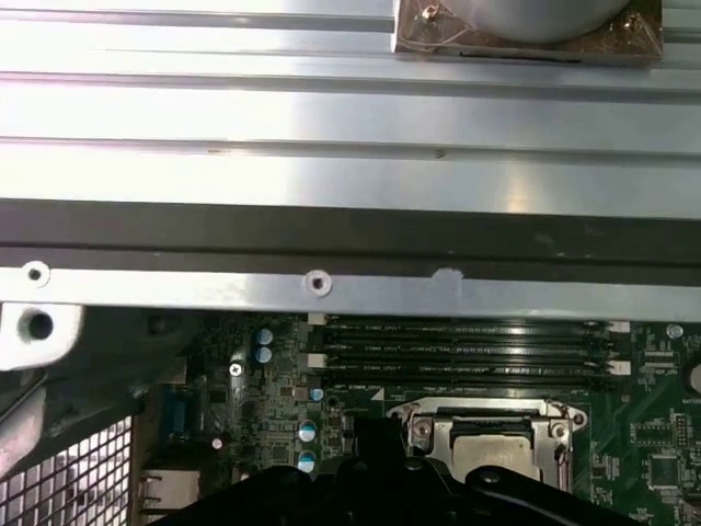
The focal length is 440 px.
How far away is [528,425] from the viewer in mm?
216

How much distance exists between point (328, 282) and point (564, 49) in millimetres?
255

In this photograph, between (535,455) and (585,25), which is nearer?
(535,455)

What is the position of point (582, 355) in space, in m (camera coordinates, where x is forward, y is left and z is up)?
(0.221, -0.120, -0.045)

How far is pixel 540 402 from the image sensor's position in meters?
0.221

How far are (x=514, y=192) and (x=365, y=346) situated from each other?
0.129 metres

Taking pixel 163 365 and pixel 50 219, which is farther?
pixel 163 365

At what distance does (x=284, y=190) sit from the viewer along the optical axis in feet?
0.837

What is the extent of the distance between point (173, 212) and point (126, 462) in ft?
0.493

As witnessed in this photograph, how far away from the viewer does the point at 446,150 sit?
25.9 centimetres

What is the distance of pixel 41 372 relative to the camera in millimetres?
89

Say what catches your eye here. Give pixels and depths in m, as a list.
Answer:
- case wall (329, 285): 0.077 m
- cpu cover (482, 416): 0.219 m

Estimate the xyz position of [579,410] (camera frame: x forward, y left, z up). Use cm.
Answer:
(22.2, -12.0, -7.3)

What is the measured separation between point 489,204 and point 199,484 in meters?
0.211

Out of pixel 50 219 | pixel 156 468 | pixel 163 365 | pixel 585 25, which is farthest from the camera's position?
pixel 585 25

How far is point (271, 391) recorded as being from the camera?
0.220 metres

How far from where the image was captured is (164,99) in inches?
9.99

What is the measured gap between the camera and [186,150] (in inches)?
9.99
